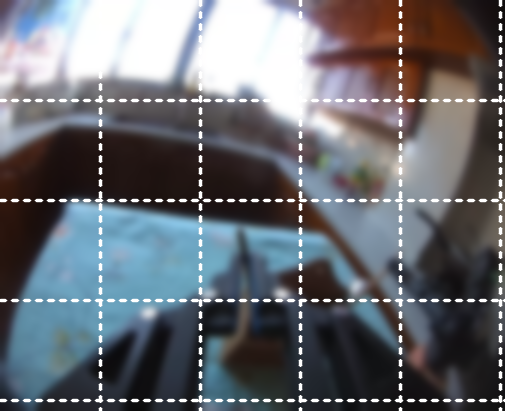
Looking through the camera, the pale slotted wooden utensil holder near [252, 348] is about 16.7 cm away.
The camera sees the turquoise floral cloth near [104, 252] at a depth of 29.8 cm.
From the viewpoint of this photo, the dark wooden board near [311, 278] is 19.9 cm away.
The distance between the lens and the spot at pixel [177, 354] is 4.7 cm.
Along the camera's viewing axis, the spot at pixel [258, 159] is 115.7 cm out.
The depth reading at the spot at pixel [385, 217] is 73.2 cm.
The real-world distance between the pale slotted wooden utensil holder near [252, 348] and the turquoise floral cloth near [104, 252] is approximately 31.1 cm.
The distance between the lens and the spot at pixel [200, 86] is 135.0 cm.
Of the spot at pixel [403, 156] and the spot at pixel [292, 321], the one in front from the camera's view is the spot at pixel [292, 321].
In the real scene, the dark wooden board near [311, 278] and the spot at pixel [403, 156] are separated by 86.4 cm, point to point.
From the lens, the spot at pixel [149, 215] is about 43.8 cm away.
